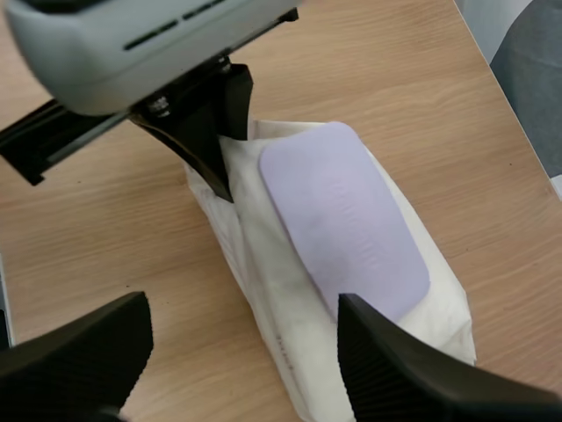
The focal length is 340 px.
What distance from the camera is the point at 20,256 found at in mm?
218

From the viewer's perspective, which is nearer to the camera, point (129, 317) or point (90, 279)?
point (129, 317)

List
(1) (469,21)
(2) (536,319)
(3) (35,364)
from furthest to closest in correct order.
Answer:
(1) (469,21) > (2) (536,319) > (3) (35,364)

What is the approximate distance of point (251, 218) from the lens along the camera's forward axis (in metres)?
0.175

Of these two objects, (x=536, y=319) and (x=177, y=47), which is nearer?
(x=177, y=47)

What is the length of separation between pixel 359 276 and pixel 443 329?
0.058 m

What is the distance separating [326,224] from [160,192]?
5.25 inches

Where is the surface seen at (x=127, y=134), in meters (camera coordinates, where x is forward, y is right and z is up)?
(0.254, -0.116, 0.060)

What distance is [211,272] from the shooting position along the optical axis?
0.238 meters

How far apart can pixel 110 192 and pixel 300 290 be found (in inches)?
6.14

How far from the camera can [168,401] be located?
0.692ft

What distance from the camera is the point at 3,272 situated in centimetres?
21.3

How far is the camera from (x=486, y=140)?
321 mm

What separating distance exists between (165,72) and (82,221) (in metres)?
0.183

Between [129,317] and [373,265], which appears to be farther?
[373,265]

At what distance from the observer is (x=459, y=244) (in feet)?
0.932

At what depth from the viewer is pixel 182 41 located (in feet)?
0.285

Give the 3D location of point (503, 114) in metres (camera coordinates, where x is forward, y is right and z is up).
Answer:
(0.334, 0.219, 0.099)

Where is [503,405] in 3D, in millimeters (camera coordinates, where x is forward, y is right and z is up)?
(52, 34, -29)

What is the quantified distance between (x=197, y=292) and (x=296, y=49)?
227 mm

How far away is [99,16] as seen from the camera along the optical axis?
0.072 meters

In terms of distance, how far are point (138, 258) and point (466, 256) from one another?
10.13 inches

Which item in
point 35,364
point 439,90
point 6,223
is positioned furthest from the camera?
point 439,90
